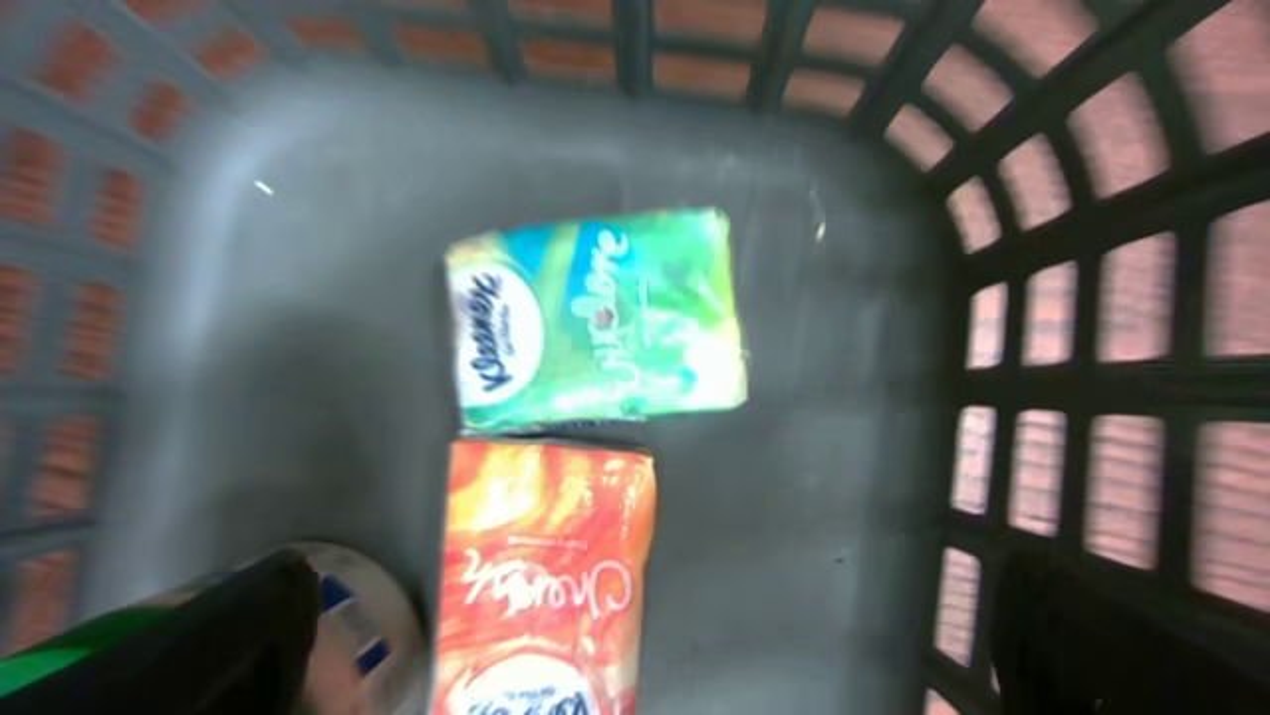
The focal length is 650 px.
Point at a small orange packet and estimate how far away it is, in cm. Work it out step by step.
Pixel: (548, 503)
Opposite edges: (442, 574), (642, 590)
Size in pixels = √((642 - 442)² + (590 - 574)²) = 201 px
Physical size ≈ 5.1 cm
Depth = focal length · physical size / size in pixels = 650 · 5.1 / 201 = 16.5 cm
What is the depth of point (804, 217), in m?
0.190
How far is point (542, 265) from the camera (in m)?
0.170
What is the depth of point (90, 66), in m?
0.158
